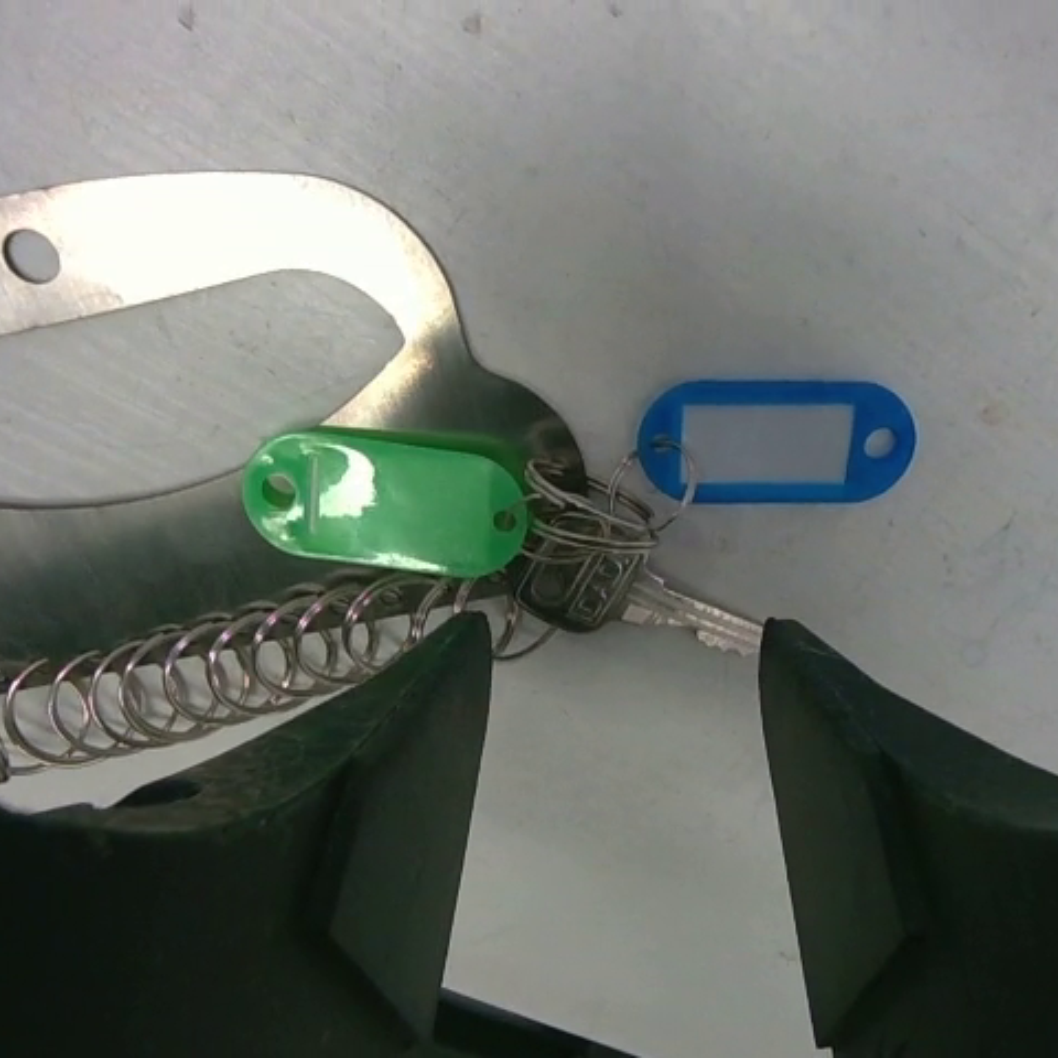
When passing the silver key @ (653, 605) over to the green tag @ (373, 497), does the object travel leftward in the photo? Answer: yes
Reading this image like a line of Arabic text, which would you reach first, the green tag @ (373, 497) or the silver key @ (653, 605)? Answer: the silver key
